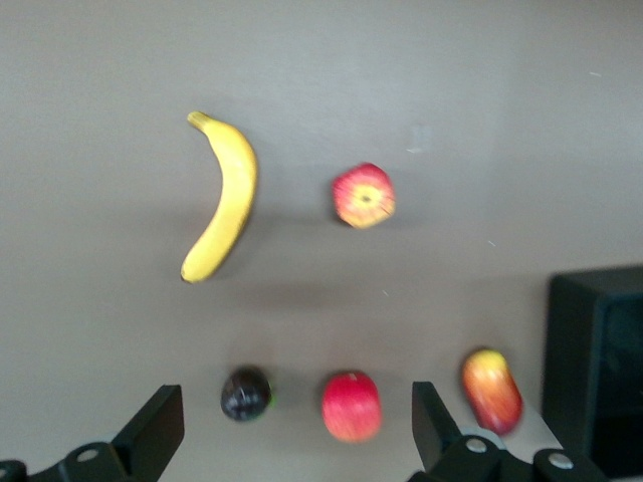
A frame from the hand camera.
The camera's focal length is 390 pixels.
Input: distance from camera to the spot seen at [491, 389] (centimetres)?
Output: about 47.7 cm
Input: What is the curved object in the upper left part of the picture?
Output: A yellow banana
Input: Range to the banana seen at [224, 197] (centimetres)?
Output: about 42.1 cm
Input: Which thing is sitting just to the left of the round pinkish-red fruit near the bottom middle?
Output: A small dark purple, nearly black fruit is to its left.
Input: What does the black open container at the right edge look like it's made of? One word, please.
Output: Plastic
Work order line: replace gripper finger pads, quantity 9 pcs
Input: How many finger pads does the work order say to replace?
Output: 9 pcs
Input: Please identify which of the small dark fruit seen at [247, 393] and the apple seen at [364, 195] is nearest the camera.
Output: the apple
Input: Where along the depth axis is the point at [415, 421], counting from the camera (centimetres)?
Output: about 14.4 cm
